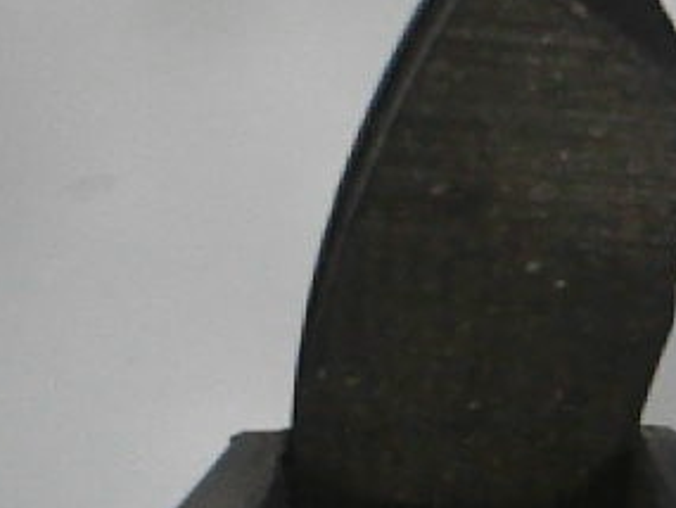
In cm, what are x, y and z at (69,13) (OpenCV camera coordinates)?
(-56.4, -51.2, 254.8)

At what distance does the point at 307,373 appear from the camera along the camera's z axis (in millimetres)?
123

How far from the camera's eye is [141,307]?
1.735m

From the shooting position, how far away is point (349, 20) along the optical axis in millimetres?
2442

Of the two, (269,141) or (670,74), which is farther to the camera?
(269,141)

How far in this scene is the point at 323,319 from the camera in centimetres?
12.2

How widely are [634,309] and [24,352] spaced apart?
5.351 ft

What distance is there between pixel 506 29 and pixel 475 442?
0.043 metres

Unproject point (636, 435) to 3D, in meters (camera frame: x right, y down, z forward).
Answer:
(0.032, 0.019, 0.123)

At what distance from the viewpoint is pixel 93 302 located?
1.753 m

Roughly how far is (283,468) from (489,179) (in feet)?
0.123

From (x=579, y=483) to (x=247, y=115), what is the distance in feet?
6.766

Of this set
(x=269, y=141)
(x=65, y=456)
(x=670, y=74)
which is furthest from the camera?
(x=269, y=141)

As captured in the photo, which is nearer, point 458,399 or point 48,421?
point 458,399

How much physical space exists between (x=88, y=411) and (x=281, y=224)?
0.456 meters

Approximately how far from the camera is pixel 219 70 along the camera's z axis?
2304 mm

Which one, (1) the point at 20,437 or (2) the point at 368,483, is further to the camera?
(1) the point at 20,437

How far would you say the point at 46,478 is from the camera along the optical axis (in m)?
1.488

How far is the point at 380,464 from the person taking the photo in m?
0.124

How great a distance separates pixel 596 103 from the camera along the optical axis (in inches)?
4.55

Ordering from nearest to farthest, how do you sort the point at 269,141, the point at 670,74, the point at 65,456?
the point at 670,74 < the point at 65,456 < the point at 269,141

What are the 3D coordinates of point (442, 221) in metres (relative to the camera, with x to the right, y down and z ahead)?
(0.011, -0.003, 0.119)

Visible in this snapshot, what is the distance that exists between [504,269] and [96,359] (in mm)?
1580
